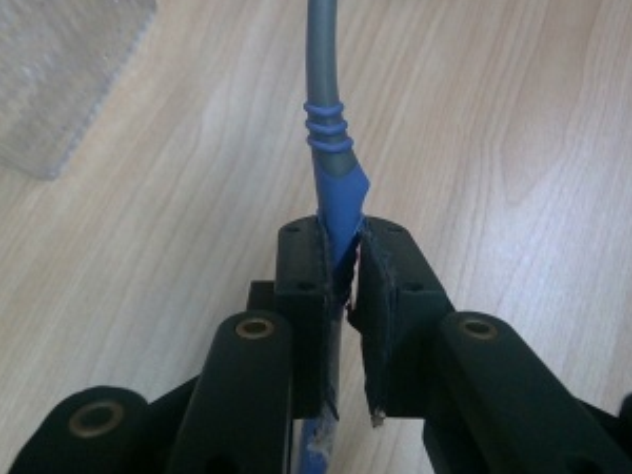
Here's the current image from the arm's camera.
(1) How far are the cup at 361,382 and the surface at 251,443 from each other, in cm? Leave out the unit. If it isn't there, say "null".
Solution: null
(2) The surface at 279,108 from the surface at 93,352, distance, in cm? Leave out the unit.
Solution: 12.3
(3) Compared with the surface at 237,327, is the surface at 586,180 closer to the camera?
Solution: No
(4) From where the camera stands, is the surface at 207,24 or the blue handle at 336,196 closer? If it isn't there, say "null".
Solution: blue handle at 336,196
